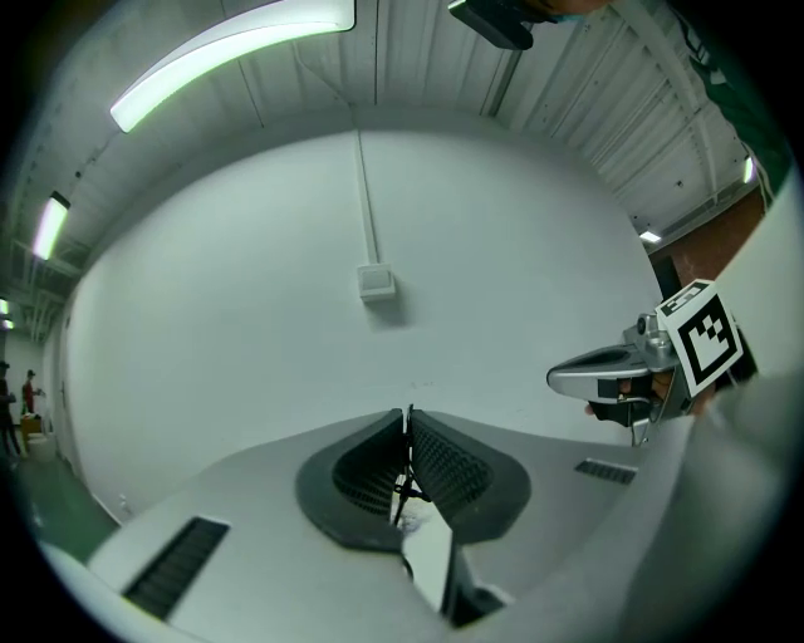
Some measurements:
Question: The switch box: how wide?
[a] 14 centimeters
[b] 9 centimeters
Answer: b

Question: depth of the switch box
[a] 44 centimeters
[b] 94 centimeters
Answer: a

